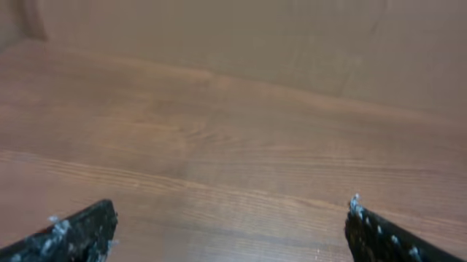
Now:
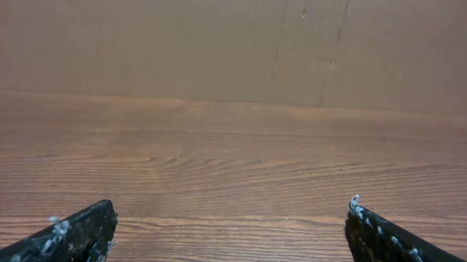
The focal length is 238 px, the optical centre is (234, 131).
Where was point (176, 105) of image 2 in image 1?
[204, 78]
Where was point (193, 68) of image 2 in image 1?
[223, 45]
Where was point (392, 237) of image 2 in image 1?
on the gripper
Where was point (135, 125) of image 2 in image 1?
[167, 94]
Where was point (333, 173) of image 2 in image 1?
[335, 164]
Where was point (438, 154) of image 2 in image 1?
[438, 160]
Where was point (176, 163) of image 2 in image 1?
[201, 136]
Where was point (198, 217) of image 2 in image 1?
[215, 184]
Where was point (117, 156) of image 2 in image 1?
[152, 122]
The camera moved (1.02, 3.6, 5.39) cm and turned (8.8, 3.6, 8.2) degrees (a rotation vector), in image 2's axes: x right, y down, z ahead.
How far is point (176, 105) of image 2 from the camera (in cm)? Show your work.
Same point in image 1: (204, 78)
Lens distortion: small
Corrected for the turn = (204, 78) rotated by (-8.8, -3.6, -8.2) degrees = (185, 121)
Shift in y = 121 − 105 = 16 px
Pixels from centre = 121 − 131 = -10 px
Depth = (focal length × move down − pixels from centre × move ahead) / shift = (238 × 3.6 − (-10) × 5.39) / 16 = (856.8 − (-53.9)) / 16 = 910.7 / 16 = 56.9 cm
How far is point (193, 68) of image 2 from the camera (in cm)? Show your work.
Same point in image 1: (223, 45)
Lens distortion: small
Corrected for the turn = (223, 45) rotated by (-8.8, -3.6, -8.2) degrees = (200, 87)
Shift in y = 87 − 68 = 19 px
Pixels from centre = 87 − 131 = -44 px
Depth = (focal length × move down − pixels from centre × move ahead) / shift = (238 × 3.6 − (-44) × 5.39) / 19 = (856.8 − (-237.16)) / 19 = 1093.96 / 19 = 57.6 cm
